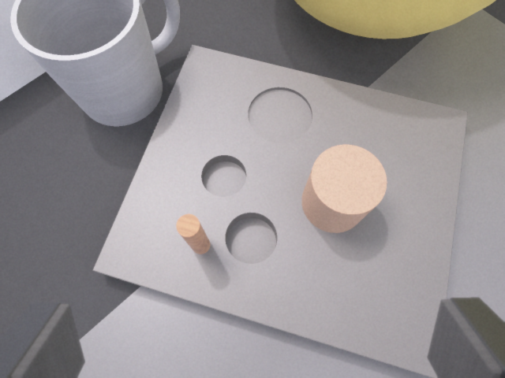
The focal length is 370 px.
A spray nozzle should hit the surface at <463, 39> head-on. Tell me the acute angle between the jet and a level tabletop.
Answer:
90°.
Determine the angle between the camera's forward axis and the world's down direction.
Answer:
20°.
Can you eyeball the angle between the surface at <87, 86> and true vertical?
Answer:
3°.
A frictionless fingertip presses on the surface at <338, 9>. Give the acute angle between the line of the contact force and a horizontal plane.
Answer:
16°.
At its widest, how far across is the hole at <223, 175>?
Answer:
0.03 m.
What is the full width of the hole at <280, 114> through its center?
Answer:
0.05 m.
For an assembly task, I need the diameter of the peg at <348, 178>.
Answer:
0.04 m.
